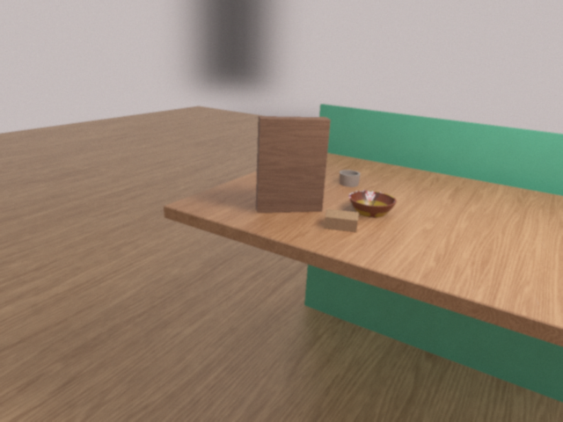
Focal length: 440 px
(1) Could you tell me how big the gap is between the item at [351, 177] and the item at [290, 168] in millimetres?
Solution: 183
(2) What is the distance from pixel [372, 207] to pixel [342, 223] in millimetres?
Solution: 94
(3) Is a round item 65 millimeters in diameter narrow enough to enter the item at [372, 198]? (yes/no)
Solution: yes
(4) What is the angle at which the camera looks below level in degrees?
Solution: 21
